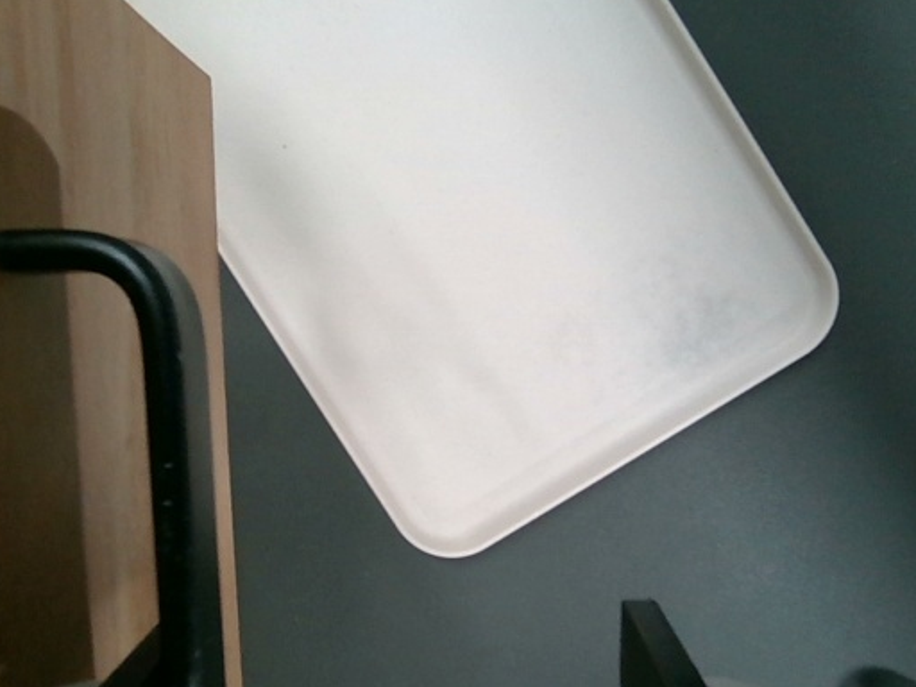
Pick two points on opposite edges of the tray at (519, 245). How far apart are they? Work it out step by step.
Real size ≈ 26.8 cm
Edge pixels: (242, 283), (675, 18)
Size in the image = √((675 − 242)² + (283 − 18)²) = 508 px
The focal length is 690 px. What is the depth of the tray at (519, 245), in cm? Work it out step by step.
Depth = focal length × real size ÷ size in the image = 690 × 26.8 ÷ 508 = 36.4 cm
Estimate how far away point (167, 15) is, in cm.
37.0
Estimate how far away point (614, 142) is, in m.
0.36
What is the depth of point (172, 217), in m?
0.20
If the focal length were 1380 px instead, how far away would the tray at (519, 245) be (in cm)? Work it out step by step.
Depth = focal length × real size ÷ size in the image = 1380 × 26.8 ÷ 508 = 72.8 cm
